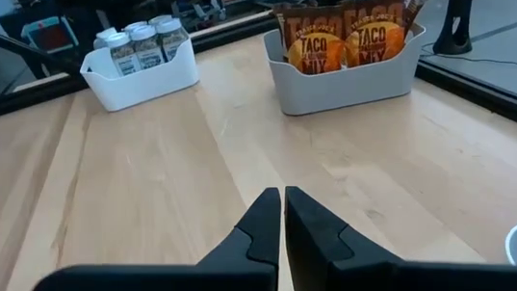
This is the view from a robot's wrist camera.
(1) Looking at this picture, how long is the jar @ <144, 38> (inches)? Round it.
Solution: 3
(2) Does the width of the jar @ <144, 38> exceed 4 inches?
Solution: No
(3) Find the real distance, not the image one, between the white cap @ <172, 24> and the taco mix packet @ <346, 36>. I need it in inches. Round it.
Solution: 12
